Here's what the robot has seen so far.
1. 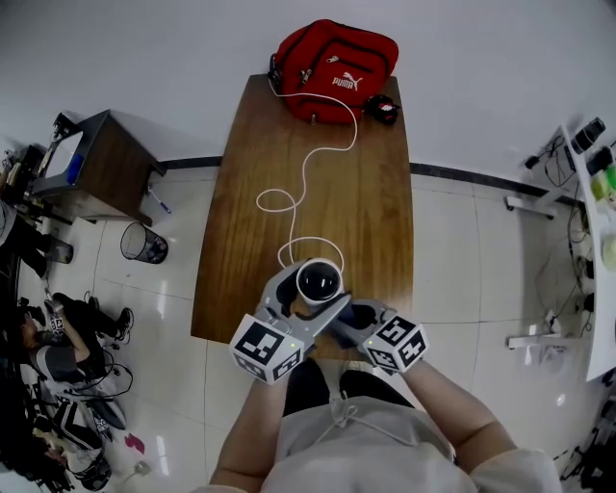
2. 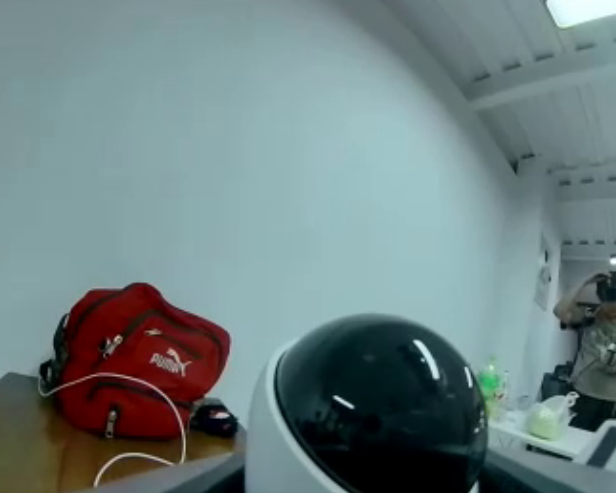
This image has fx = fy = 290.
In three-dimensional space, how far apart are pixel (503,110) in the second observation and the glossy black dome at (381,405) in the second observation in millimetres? 2838 millimetres.
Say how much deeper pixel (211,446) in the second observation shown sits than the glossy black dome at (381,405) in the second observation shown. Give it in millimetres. 432 millimetres.
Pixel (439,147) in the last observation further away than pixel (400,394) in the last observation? Yes.
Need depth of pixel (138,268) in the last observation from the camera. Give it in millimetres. 786 millimetres.
